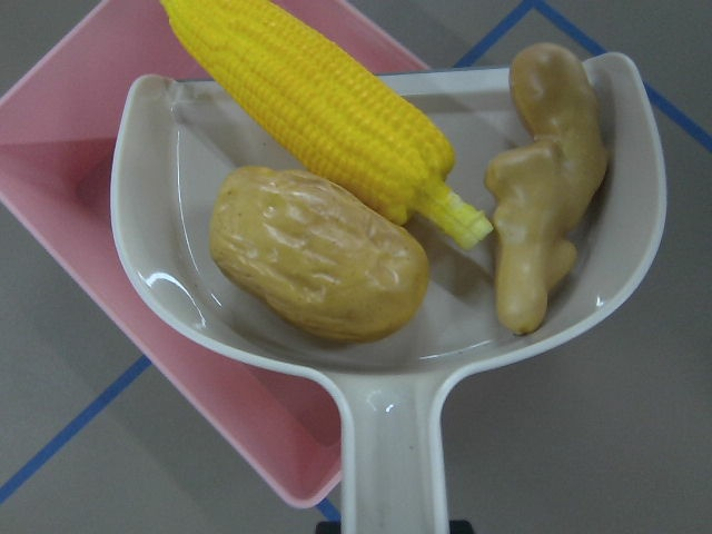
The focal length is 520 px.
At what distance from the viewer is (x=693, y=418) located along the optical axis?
0.36m

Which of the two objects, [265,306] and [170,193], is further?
[170,193]

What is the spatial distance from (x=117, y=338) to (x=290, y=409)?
154 millimetres

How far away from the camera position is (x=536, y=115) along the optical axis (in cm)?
20.9

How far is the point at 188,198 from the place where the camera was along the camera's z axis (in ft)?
0.75

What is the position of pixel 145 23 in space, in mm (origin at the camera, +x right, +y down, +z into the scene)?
(-155, -181, 379)

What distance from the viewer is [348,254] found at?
0.585ft

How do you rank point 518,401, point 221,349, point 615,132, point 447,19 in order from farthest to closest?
point 447,19 → point 518,401 → point 615,132 → point 221,349

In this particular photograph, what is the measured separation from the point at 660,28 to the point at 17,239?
1.788 ft

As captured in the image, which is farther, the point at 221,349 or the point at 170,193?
the point at 170,193

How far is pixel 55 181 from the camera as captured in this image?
0.40 m

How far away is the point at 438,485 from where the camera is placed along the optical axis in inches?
5.66

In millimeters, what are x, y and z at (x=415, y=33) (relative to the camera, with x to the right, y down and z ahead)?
(48, -192, 420)

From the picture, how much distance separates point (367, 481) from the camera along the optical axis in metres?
0.14

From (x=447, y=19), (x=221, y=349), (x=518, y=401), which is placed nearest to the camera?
(x=221, y=349)

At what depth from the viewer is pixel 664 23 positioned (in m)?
0.40

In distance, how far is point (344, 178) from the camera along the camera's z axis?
197mm

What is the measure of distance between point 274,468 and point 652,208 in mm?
217

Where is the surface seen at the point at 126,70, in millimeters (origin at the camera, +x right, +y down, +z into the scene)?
(-176, -152, 395)

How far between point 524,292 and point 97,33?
338 mm

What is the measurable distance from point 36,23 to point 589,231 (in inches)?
19.43

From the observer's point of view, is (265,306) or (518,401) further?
(518,401)

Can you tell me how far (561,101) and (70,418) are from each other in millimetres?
405
